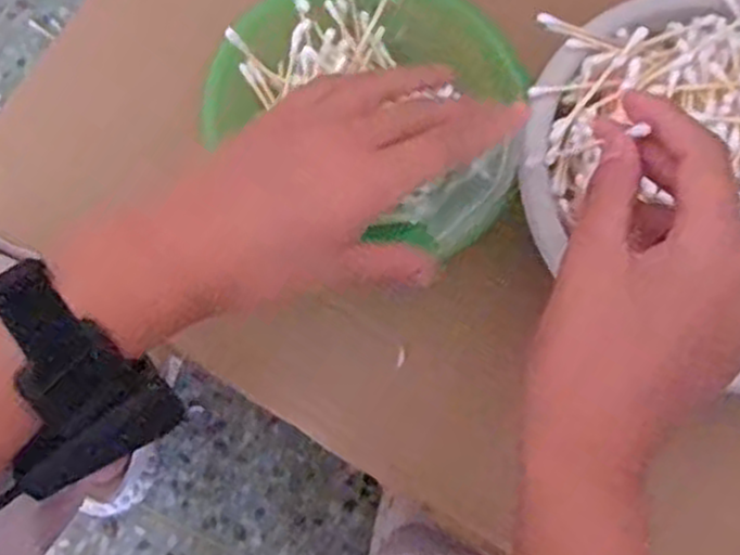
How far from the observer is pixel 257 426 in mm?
844

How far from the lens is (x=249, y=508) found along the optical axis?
0.828 m

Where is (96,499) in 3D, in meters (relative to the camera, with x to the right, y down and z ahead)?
(-0.249, 0.200, 0.747)

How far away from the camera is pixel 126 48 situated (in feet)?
1.543

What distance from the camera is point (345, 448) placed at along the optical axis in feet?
1.400

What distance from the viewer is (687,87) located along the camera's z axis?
39.9cm

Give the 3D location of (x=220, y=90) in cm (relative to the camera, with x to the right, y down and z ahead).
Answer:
(-7.7, -9.6, 42.5)

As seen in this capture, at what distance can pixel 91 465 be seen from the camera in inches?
13.36

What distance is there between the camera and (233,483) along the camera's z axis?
83.3cm

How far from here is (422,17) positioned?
454 mm

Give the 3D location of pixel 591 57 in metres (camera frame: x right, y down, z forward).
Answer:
(0.105, -0.106, 0.411)

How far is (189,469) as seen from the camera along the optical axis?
0.833 m
